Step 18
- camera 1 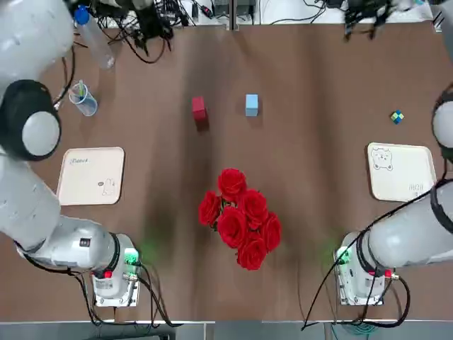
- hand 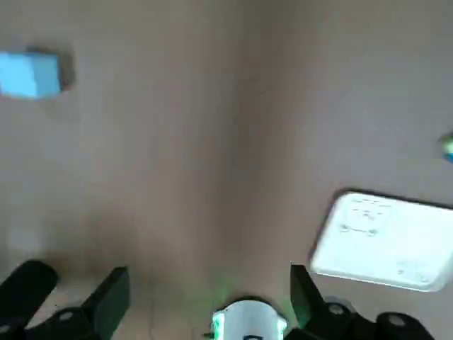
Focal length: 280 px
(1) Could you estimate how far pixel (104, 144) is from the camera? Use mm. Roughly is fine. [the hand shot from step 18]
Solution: Approximately 515 millimeters
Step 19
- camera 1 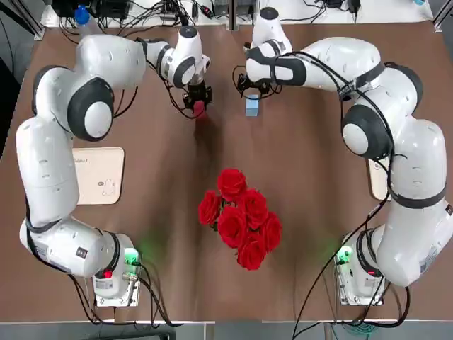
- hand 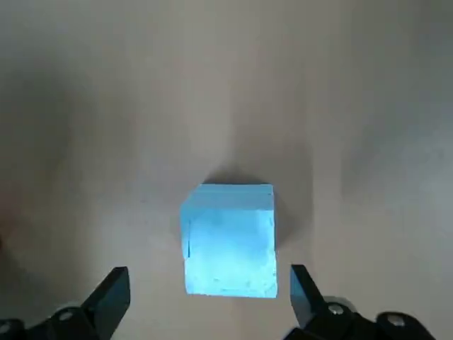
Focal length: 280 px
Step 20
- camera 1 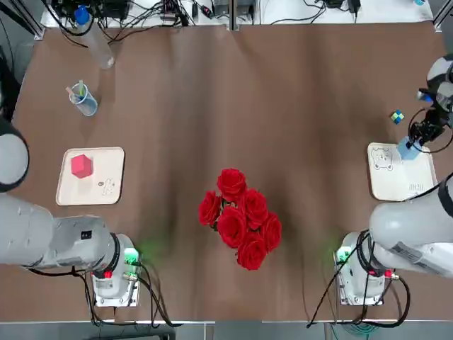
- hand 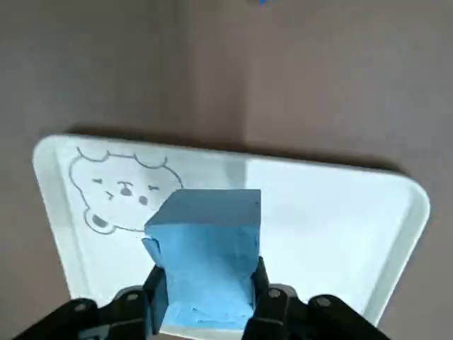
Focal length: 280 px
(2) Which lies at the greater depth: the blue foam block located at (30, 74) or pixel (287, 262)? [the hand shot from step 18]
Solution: Pixel (287, 262)
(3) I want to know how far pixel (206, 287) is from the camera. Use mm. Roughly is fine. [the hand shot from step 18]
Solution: Approximately 666 millimeters
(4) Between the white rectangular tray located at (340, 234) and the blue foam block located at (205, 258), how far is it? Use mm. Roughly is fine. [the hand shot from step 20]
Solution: Approximately 129 millimeters
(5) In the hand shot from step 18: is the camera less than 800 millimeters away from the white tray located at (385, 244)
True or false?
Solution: True
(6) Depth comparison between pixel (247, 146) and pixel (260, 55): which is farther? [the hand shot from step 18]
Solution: Pixel (247, 146)
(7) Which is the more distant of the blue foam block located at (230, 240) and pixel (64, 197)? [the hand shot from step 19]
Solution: Pixel (64, 197)
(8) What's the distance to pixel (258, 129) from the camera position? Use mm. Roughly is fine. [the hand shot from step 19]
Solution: Approximately 204 millimeters
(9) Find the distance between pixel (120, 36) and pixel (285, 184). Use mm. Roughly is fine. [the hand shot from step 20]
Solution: Approximately 150 millimeters
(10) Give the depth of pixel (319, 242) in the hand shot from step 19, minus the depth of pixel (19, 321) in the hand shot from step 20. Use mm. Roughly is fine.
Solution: -131 millimeters
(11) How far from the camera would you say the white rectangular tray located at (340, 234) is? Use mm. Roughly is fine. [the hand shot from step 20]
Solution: Approximately 211 millimeters
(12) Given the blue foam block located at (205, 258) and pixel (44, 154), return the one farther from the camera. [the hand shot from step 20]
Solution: Pixel (44, 154)
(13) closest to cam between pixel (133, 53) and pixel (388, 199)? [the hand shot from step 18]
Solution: Pixel (133, 53)
